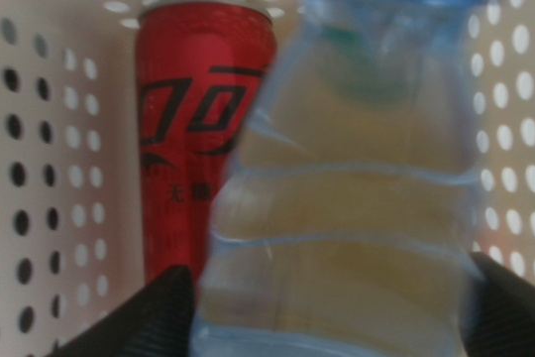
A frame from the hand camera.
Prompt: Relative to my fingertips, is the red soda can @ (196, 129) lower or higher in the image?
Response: higher

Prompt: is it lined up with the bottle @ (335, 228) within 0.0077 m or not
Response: no

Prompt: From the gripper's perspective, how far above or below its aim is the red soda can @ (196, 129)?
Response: 0.024 m up

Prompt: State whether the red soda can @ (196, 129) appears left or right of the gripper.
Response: left

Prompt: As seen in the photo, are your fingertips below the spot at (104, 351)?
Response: no

